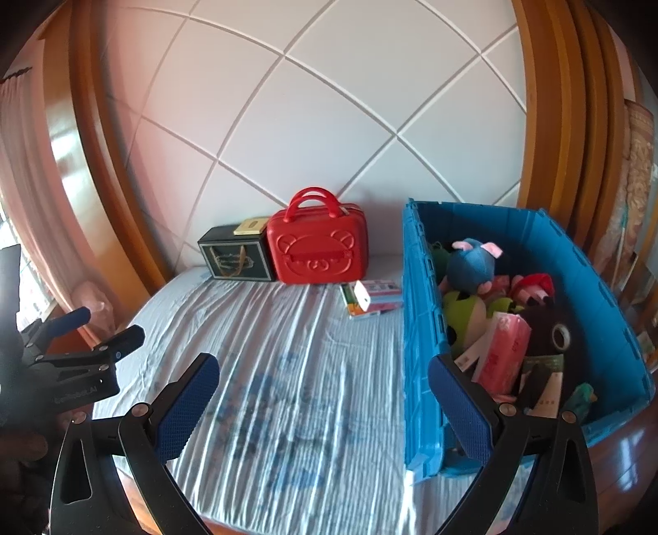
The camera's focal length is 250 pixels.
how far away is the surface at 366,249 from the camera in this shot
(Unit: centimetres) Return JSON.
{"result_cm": 74}
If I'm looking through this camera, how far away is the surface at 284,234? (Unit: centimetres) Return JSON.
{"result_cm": 71}
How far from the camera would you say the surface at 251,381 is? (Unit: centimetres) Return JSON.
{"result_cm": 58}
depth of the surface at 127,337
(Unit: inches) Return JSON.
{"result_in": 6}
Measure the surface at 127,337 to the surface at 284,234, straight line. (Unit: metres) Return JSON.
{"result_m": 0.59}
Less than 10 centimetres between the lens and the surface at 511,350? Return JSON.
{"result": false}
